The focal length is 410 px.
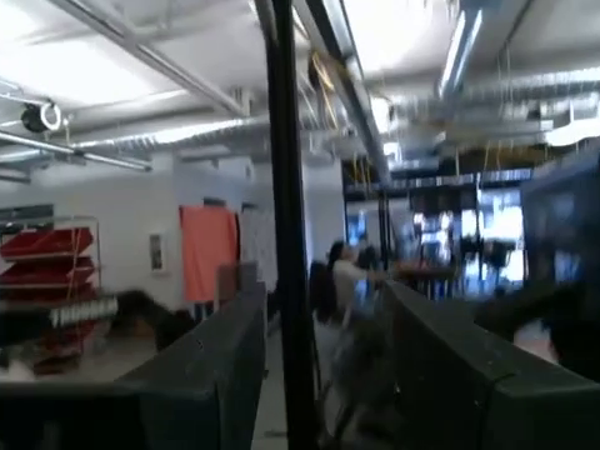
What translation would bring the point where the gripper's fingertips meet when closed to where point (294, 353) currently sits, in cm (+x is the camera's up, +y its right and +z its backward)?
(-16.1, -1.6, -46.0)

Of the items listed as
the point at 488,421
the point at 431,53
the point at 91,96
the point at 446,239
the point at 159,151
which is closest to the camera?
the point at 488,421

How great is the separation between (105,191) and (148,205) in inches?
23.15

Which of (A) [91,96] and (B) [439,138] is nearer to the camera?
(A) [91,96]

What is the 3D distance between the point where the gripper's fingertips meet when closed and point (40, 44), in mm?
4059

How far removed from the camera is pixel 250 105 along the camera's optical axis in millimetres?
4764

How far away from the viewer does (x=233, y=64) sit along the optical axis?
3.99 m

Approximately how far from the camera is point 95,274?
489.7 cm

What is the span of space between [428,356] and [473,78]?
489.0 centimetres

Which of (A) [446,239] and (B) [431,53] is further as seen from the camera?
(A) [446,239]

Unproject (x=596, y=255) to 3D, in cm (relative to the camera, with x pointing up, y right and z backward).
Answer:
(-6.2, 59.9, -82.4)

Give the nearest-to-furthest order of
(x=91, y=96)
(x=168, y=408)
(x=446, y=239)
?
(x=168, y=408), (x=91, y=96), (x=446, y=239)

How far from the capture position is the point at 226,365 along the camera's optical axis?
64 millimetres

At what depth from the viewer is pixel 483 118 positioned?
16.460 ft

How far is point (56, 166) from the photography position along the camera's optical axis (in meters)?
5.28

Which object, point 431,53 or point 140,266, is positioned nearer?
point 431,53

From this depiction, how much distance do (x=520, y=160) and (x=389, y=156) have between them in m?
1.58

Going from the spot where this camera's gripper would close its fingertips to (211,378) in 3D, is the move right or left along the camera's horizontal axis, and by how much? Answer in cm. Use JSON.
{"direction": "left", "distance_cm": 2.1}

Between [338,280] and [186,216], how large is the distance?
5.680 ft

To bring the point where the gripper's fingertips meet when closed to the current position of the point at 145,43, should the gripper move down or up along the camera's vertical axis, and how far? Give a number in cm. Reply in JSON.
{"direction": "up", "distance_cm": 145.5}

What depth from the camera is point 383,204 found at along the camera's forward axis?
4954 millimetres

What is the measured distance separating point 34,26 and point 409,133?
3975 mm

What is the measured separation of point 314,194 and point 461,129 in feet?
6.49

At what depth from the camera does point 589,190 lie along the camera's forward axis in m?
0.82

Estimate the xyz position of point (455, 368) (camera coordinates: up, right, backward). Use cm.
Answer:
(-2.5, 2.7, -7.1)

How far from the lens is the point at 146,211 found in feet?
17.29

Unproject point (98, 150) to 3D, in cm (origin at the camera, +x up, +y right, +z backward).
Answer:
(92.5, -251.3, -496.3)
